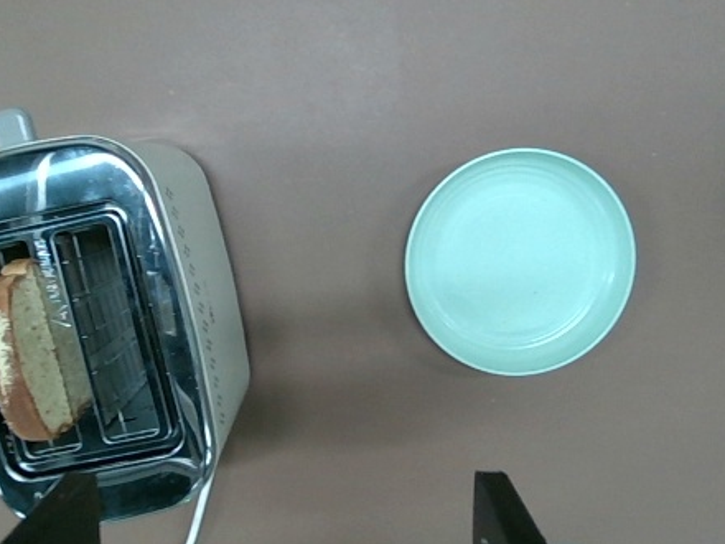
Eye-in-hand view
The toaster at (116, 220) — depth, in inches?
15.3 inches
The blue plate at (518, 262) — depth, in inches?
22.2 inches
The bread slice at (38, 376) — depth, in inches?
14.4 inches
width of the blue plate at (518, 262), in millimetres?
199 millimetres
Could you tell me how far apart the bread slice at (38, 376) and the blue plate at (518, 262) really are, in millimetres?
394 millimetres
